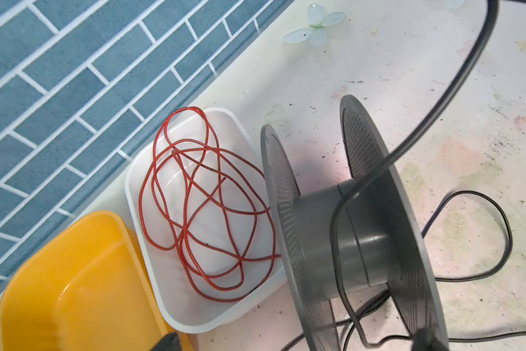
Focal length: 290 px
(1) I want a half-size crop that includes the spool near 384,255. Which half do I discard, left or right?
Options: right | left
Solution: left
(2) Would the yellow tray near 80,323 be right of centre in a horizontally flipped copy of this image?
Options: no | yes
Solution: yes
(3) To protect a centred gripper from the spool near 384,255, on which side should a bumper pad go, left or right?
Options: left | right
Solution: right
